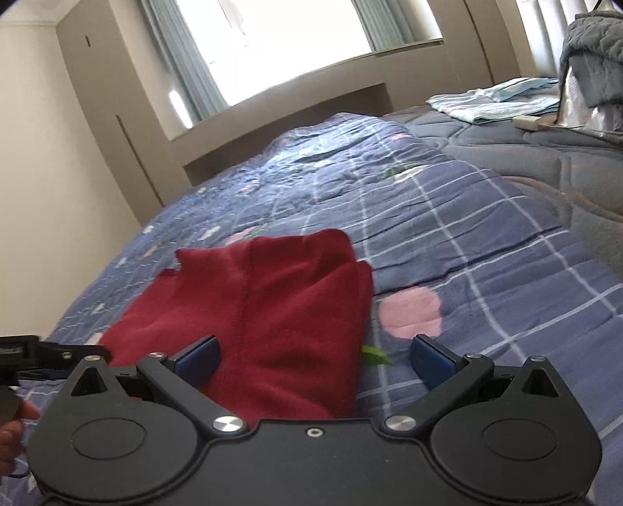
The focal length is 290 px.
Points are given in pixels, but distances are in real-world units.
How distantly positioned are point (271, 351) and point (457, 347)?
93 mm

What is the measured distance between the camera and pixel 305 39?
1.757 metres

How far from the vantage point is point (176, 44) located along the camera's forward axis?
5.456ft

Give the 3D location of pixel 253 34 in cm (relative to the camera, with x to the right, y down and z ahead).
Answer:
(-45.0, -168.1, 176.7)

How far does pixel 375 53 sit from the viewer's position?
142.5 centimetres

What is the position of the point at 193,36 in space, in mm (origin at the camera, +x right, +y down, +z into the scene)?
(-896, -1655, 1649)

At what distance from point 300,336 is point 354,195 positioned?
27.2cm

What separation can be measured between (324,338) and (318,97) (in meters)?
1.726

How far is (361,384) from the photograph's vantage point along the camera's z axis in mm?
138

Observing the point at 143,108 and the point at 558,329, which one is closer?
the point at 558,329

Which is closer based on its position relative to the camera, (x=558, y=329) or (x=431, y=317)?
(x=558, y=329)

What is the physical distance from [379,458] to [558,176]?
0.419 meters

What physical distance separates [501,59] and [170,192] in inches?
95.28

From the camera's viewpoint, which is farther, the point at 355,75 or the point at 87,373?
the point at 355,75

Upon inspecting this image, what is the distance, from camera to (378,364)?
14.4 cm

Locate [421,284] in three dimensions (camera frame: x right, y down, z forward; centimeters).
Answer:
(7.4, 2.0, 18.6)

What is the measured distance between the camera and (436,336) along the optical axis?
0.144 meters

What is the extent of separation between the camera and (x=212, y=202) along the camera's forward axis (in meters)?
0.794

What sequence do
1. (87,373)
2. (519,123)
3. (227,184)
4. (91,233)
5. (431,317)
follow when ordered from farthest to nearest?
(91,233), (227,184), (519,123), (431,317), (87,373)

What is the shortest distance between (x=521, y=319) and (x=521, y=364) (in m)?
0.033

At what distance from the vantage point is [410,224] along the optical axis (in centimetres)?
25.1

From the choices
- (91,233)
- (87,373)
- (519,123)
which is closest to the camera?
(87,373)

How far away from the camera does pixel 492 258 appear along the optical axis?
0.174m
